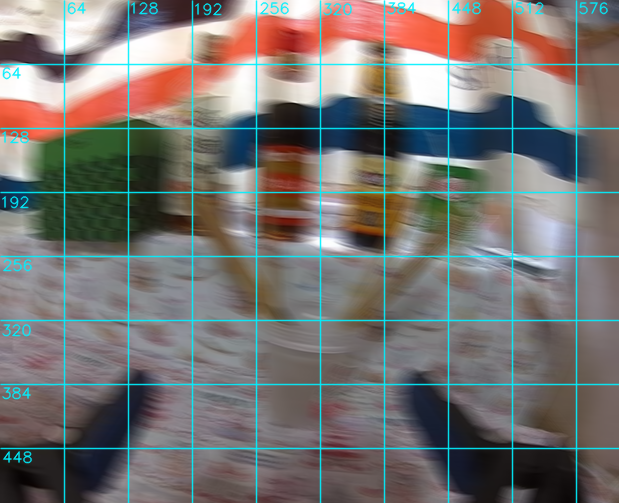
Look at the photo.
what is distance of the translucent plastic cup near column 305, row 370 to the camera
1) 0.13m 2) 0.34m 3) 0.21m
3

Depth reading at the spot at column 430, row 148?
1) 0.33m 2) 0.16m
1

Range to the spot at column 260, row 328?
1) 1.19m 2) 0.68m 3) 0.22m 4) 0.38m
3

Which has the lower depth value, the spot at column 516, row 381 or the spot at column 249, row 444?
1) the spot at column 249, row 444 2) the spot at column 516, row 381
1

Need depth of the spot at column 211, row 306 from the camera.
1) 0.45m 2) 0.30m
2

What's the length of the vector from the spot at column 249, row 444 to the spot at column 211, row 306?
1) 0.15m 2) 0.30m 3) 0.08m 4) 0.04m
1

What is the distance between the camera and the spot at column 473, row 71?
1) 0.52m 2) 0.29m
2

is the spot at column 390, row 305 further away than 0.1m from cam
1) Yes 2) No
1

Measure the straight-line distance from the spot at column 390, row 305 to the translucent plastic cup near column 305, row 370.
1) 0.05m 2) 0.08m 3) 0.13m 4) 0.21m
3

